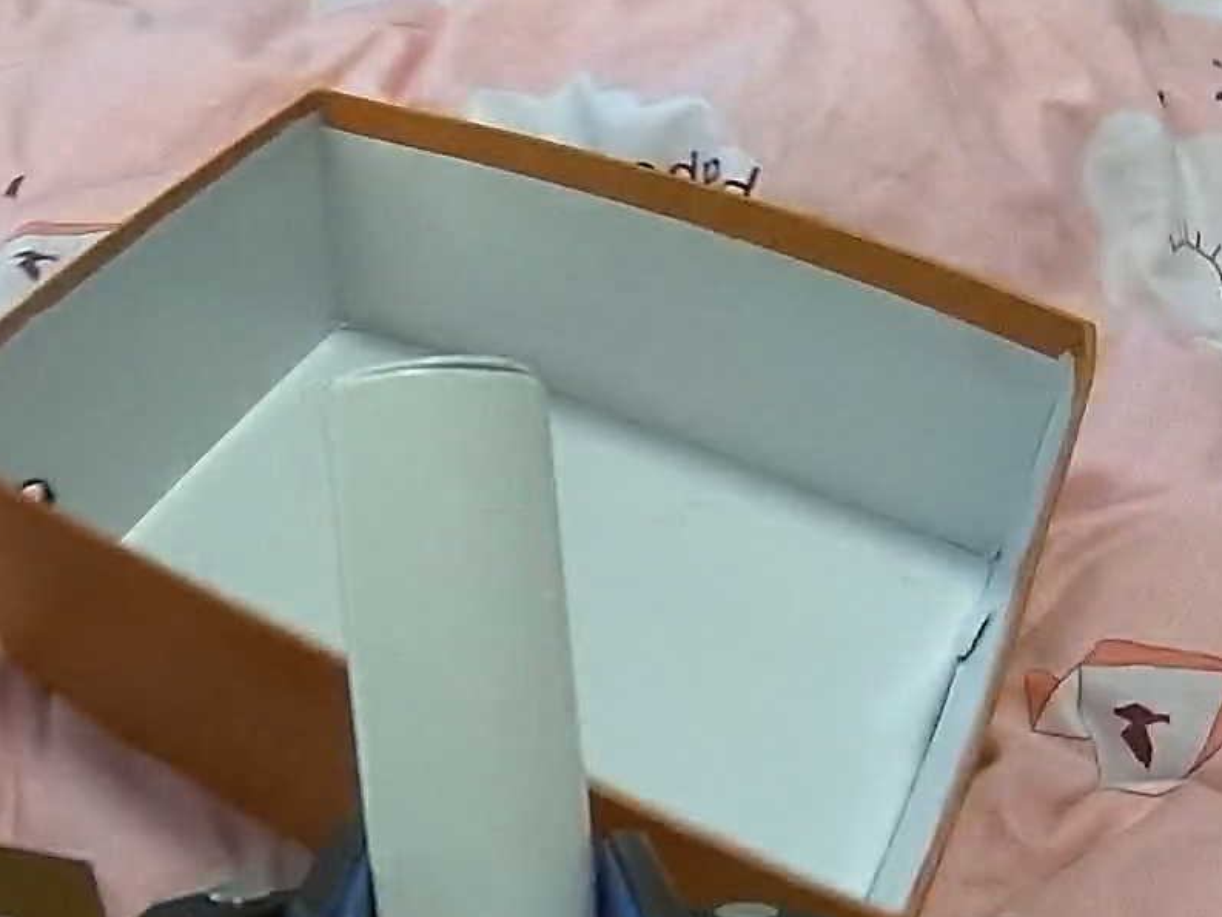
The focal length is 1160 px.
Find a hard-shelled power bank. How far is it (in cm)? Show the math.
Position in the image: (461, 711)
Edge pixels: (358, 765), (579, 742)
Size in the image = √((579 − 358)² + (765 − 742)²) = 222 px
True size ≈ 2.5 cm
Depth = focal length × true size / size in the image = 1160 × 2.5 / 222 = 13.1 cm
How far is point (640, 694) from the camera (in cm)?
37.7
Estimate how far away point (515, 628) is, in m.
0.128
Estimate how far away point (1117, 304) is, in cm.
46.6
